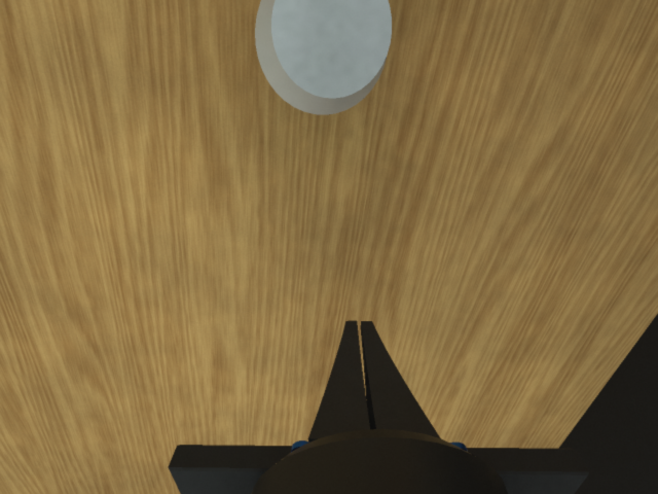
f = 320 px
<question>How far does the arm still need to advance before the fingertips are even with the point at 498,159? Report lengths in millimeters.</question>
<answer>Around 100mm to go.</answer>
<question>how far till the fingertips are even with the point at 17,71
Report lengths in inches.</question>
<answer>Looks like 3in.</answer>
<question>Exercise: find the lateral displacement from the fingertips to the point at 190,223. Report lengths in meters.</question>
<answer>Best guess: 0.10m left.</answer>
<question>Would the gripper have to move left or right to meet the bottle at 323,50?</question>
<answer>It's left for the bottle at 323,50.</answer>
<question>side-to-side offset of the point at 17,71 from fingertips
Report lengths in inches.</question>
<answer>6in left to line up with the point at 17,71.</answer>
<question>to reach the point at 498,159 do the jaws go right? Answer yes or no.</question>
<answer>yes</answer>
